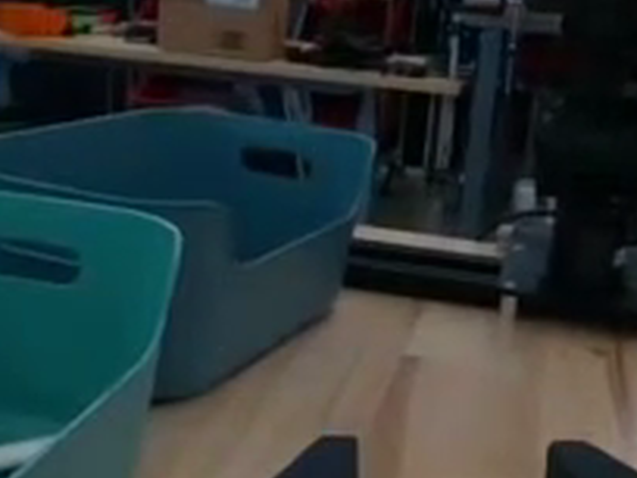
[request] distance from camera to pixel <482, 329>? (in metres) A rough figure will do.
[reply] 0.71
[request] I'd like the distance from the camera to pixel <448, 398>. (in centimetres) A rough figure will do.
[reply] 60
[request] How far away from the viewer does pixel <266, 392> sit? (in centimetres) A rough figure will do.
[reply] 59
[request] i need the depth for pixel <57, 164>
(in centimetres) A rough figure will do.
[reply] 68
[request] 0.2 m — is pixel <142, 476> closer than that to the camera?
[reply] No
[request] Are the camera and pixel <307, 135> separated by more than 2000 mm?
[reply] No
